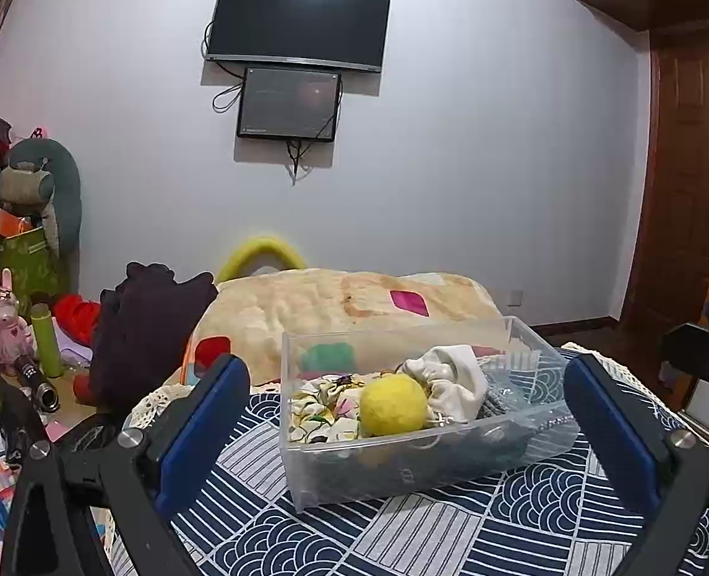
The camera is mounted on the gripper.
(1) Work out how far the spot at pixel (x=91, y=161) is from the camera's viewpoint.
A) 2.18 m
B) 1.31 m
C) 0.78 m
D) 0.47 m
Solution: B
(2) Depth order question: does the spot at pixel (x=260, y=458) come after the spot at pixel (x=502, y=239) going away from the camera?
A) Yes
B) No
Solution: B
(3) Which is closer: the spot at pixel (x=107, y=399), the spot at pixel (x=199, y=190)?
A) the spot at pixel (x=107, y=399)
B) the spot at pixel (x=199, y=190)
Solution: A
